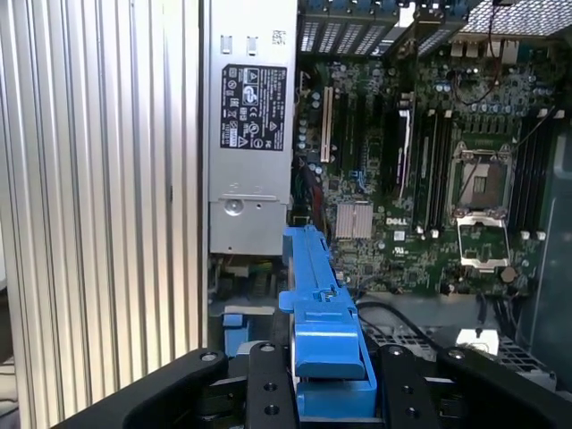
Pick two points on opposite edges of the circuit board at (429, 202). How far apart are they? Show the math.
Real size ≈ 29.3 cm
Edge pixels: (429, 58), (429, 294)
Size in pixels = 294 − 58 = 236 px
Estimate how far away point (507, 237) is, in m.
0.445
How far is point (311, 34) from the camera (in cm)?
34.9
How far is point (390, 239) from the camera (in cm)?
44.9
